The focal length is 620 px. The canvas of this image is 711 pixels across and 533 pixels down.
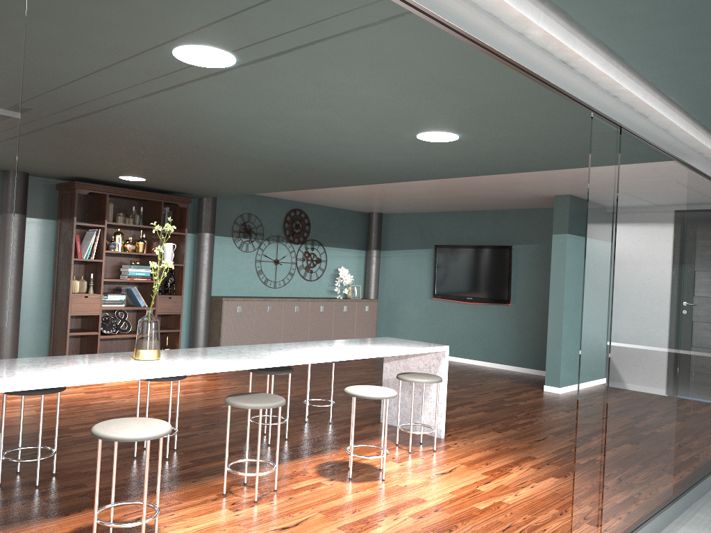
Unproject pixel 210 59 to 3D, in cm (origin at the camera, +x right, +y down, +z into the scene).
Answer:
(-57, -82, 243)

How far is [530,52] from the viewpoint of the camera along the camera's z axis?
194cm

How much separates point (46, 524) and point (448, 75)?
8.67ft

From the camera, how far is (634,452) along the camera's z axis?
2812 millimetres

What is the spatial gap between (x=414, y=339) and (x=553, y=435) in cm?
471

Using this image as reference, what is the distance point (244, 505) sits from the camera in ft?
10.2

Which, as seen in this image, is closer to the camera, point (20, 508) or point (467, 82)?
point (467, 82)

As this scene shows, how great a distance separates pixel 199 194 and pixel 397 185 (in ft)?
7.59

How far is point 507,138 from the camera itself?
3.55m

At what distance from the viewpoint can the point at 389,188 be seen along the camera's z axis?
717cm

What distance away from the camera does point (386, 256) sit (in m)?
10.1

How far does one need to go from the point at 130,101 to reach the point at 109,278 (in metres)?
4.00

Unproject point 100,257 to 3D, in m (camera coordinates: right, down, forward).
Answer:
(-2.68, -0.09, 6.46)

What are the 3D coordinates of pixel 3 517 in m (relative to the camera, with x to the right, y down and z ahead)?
(-1.62, 1.15, 2.83)

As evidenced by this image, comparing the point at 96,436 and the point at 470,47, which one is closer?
the point at 470,47

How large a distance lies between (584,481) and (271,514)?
149 centimetres

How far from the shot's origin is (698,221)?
11.4ft

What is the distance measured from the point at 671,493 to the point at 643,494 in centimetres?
46

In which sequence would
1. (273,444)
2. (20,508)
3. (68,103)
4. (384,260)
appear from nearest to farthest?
(20,508)
(68,103)
(273,444)
(384,260)

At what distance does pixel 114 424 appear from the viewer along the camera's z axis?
261cm

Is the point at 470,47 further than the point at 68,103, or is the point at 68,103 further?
the point at 68,103

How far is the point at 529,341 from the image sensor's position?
8.28m

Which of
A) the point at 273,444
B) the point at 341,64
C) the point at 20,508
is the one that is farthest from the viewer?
the point at 273,444
